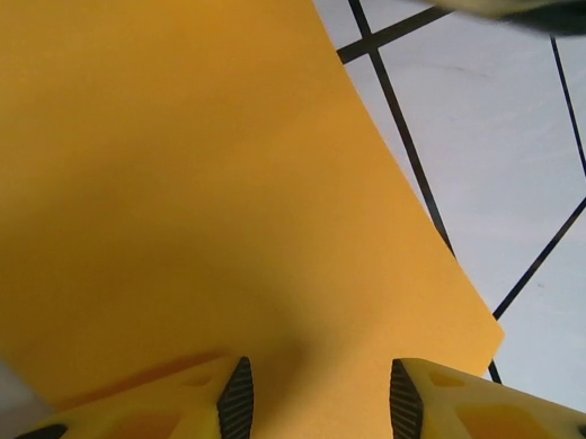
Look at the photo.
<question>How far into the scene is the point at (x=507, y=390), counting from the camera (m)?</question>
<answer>0.07m</answer>
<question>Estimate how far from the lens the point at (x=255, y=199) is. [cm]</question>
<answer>10cm</answer>
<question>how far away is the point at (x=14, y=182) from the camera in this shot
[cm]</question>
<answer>7cm</answer>
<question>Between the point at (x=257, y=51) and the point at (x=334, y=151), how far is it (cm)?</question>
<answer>3cm</answer>
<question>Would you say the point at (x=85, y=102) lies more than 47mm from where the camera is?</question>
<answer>Yep</answer>
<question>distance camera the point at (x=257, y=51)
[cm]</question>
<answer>10cm</answer>
